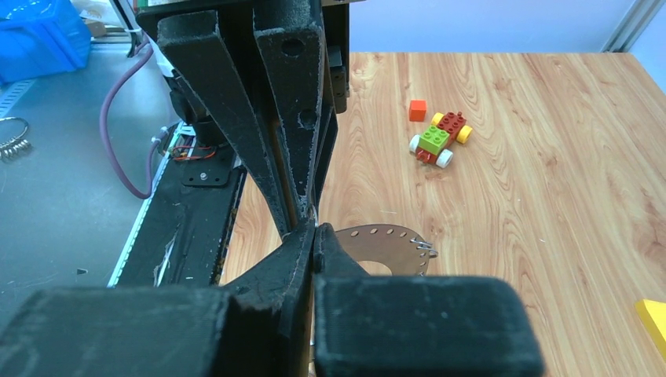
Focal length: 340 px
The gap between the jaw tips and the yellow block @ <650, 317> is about 430 millimeters.
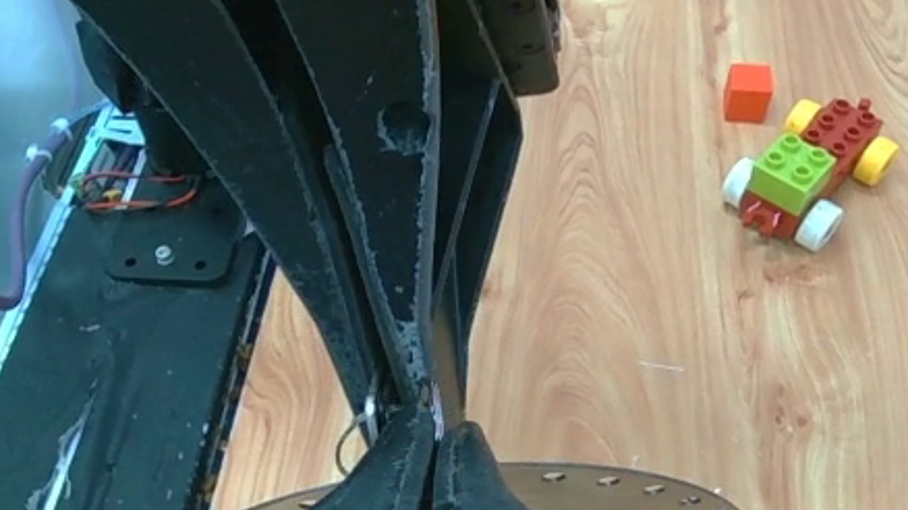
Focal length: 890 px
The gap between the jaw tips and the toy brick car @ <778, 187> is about 371 millimeters.
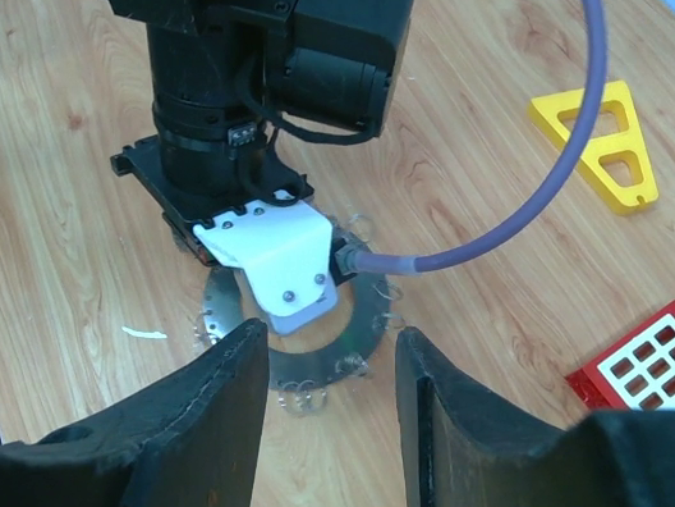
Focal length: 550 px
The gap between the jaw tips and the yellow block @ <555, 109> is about 417 millimeters.
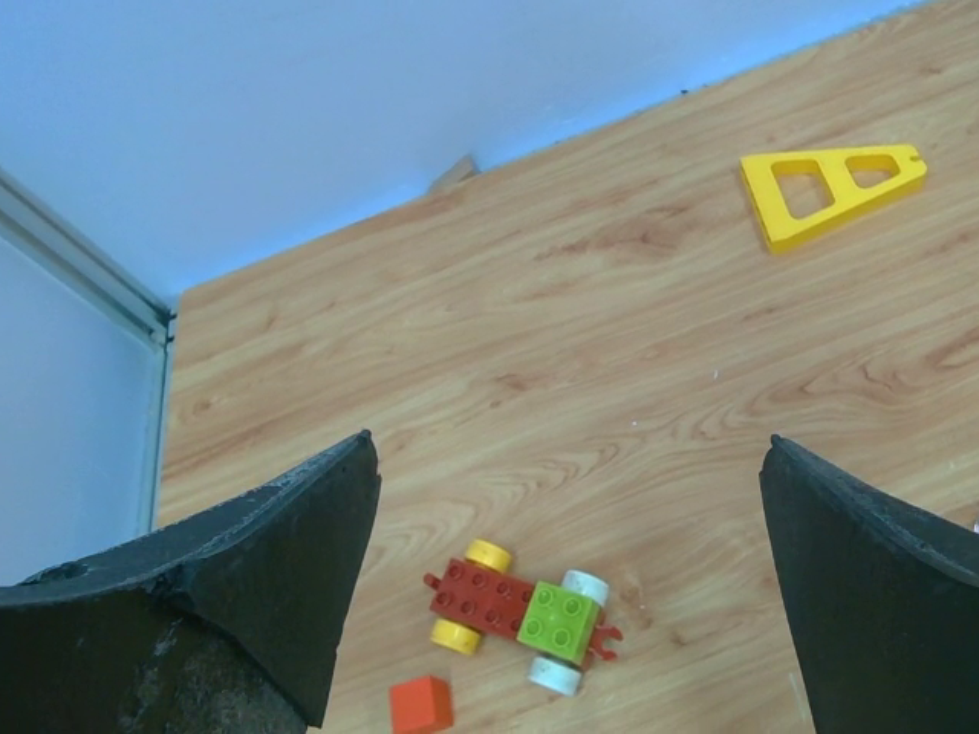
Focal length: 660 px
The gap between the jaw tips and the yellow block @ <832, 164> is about 445 millimeters.
